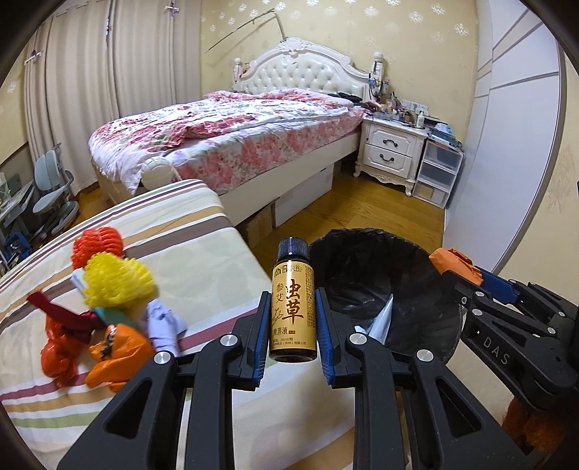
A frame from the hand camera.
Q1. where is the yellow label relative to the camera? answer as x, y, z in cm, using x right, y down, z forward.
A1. (0.0, 2.1, 10.8)

